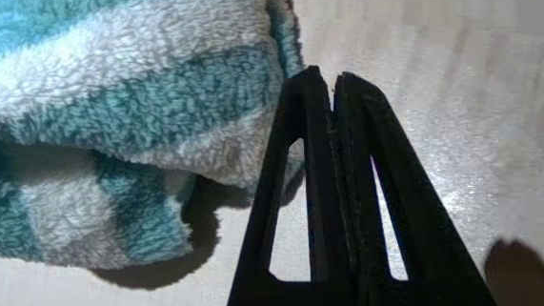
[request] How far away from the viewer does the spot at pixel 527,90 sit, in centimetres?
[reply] 26.7cm from the camera.
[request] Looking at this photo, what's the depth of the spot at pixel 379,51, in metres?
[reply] I'd estimate 0.296m.
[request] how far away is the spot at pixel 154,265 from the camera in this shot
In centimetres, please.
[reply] Close to 31.5cm.
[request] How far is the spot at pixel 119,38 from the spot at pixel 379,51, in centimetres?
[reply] 12.8cm
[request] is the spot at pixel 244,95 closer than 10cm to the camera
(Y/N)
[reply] N
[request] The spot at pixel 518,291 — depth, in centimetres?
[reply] I'd say 25.4cm.
